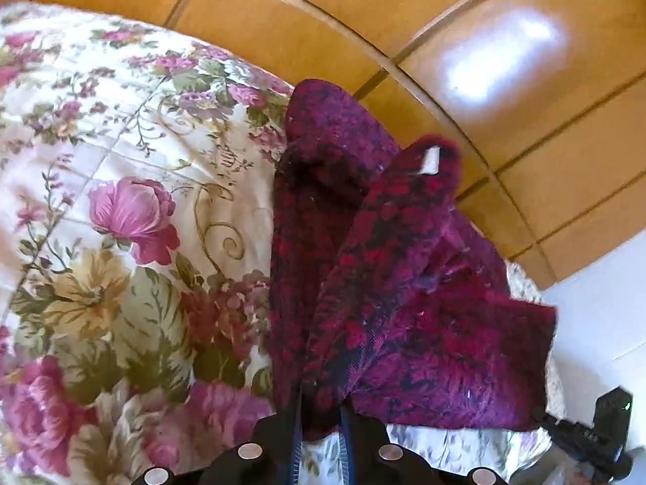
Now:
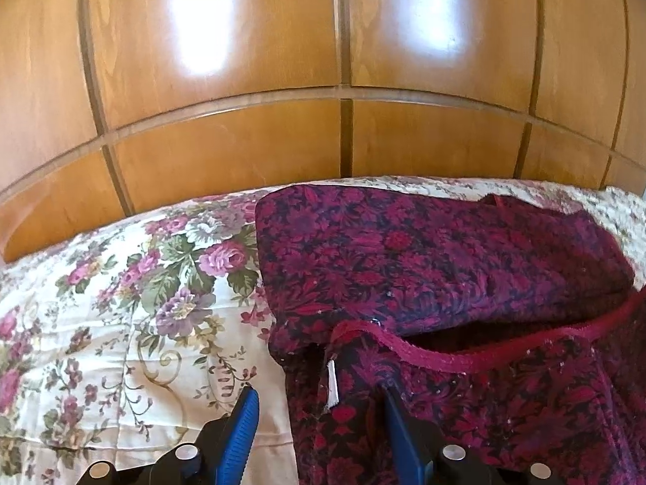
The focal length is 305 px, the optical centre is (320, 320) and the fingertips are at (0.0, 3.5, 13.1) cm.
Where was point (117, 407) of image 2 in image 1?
[123, 126]
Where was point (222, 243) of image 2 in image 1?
[250, 88]
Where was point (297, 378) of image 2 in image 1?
[287, 182]
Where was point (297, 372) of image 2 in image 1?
[288, 179]
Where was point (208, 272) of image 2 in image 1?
[233, 96]
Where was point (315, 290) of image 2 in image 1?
[338, 139]
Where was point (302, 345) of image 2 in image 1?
[317, 158]
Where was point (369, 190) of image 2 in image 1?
[379, 123]
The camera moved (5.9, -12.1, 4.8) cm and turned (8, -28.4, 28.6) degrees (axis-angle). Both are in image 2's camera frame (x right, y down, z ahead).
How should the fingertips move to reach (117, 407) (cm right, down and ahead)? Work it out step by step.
In image 1: (123, 126)
Lens distortion: too large to triangulate
Depth ≈ 19.0 cm
Right of the camera ≈ -15.6 cm
Down from the camera ≈ 6.7 cm
From the fingertips = (right, down, depth) - fingertips = (-15.6, 6.7, 19.0) - (0.0, 3.5, 13.1) = (-15.6, 3.2, 5.9) cm
Would the fingertips close on that exact spot? no
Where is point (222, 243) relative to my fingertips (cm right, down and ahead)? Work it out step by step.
In image 1: (250, 88)
Lens distortion: too large to triangulate
Depth ≈ 31.0 cm
Right of the camera ≈ -10.5 cm
Down from the camera ≈ -8.3 cm
From the fingertips = (right, down, depth) - fingertips = (-10.5, -8.3, 31.0) - (0.0, 3.5, 13.1) = (-10.5, -11.8, 17.9) cm
Would the fingertips close on that exact spot? no
